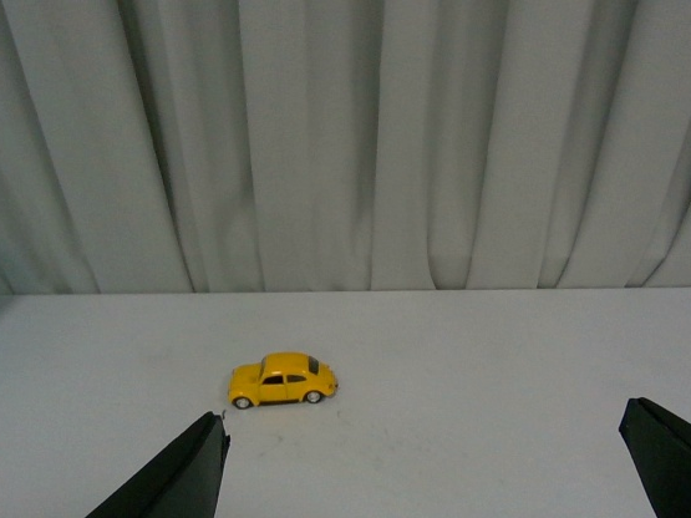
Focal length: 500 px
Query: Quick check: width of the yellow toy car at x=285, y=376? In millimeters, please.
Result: 47 millimeters
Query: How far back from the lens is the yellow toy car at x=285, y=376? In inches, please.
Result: 17.7 inches
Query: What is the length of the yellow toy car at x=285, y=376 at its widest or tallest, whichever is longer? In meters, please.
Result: 0.096 meters
